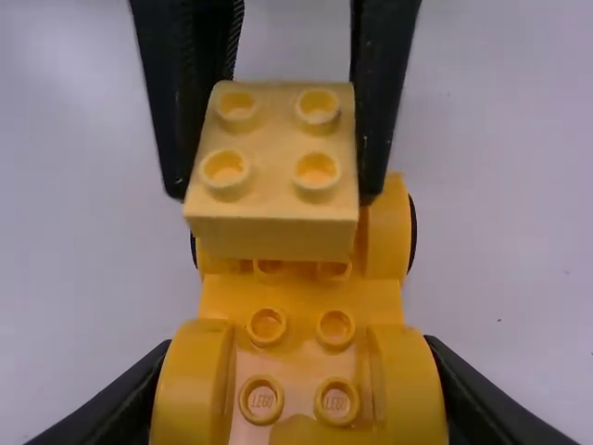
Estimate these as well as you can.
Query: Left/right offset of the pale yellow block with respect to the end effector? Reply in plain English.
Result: That's 0.005 metres left.
